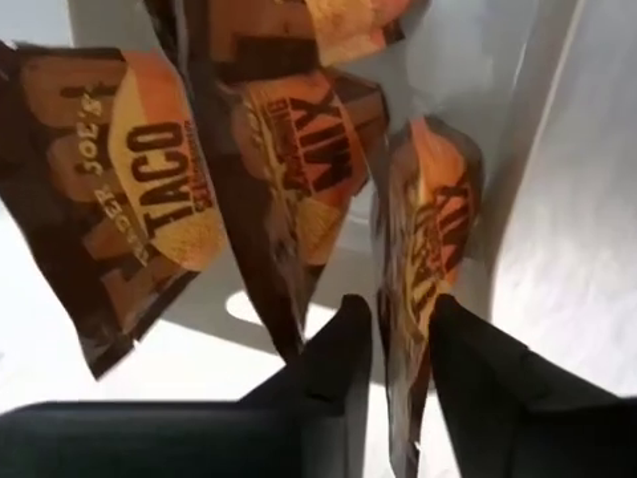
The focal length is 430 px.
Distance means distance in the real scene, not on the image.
### Distance from the spot at pixel (76, 214) to the spot at pixel (1, 134)?
2.3 cm

### Distance from the spot at pixel (527, 39) to the spot at pixel (616, 263)?
10.6 cm

### Distance from the spot at pixel (356, 278) to the spot at pixel (193, 238)?
7.5 cm

